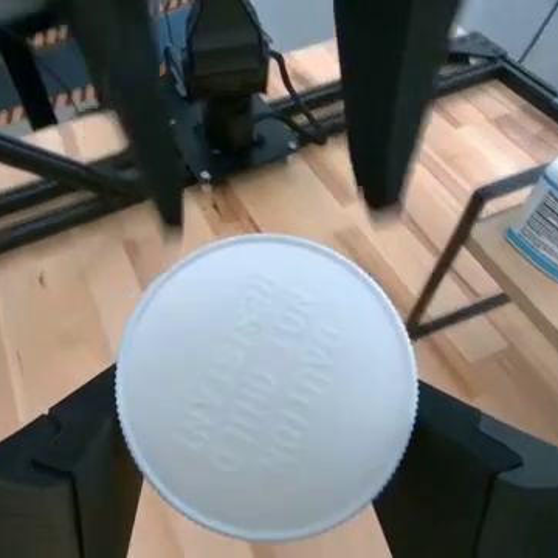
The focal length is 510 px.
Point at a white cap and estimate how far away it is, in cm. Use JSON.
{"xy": [265, 372], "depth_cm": 7.5}
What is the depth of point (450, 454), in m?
0.067
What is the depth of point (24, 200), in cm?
56.1
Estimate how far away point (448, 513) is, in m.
0.068
